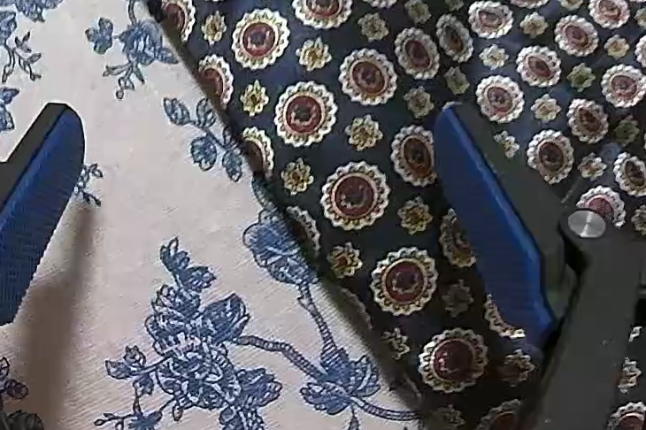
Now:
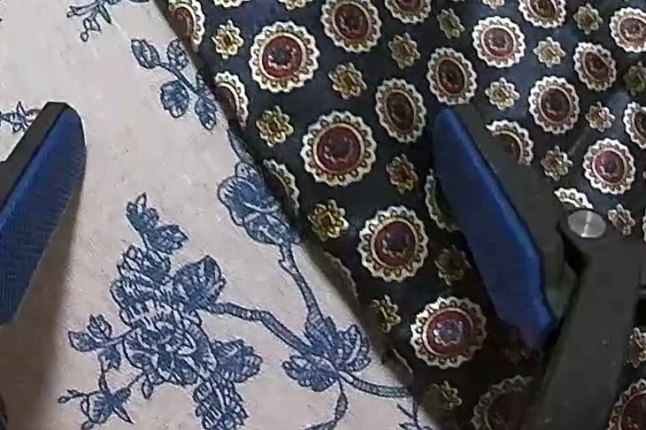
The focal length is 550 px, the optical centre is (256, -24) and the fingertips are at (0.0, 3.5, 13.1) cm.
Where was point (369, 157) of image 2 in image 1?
[382, 203]
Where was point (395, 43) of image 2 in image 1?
[410, 95]
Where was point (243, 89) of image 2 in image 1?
[269, 143]
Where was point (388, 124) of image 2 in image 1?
[403, 169]
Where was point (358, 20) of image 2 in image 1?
[375, 75]
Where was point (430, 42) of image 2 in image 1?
[440, 96]
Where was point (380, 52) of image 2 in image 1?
[397, 103]
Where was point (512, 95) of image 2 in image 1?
[513, 147]
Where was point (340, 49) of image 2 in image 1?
[357, 104]
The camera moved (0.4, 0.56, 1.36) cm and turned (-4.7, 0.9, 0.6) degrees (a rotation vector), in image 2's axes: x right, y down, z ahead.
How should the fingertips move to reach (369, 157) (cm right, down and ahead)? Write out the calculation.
In image 1: (382, 203)
Lens distortion: too large to triangulate
Estimated depth ≈ 11.5 cm
Right of the camera ≈ 2.5 cm
Down from the camera ≈ 4.0 cm
Offset = (right, down, depth) - fingertips = (2.5, 4.0, 11.5) - (0.0, 3.5, 13.1) = (2.5, 0.5, -1.6) cm
Between the fingers? maybe
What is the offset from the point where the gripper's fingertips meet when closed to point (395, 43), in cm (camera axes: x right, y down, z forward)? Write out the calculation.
In image 1: (410, 95)
Lens distortion: too large to triangulate
Estimated depth ≈ 13.2 cm
Right of the camera = (x - centre x) * depth / focal length = (395 - 256) * 13.2 / 550 = 3.3 cm
Down from the camera = (y - centre y) * depth / focal length = (43 - (-24)) * 13.2 / 550 = 1.6 cm
Offset = (right, down, depth) - fingertips = (3.3, 1.6, 13.2) - (0.0, 3.5, 13.1) = (3.3, -1.9, 0.1) cm
Between the fingers? maybe
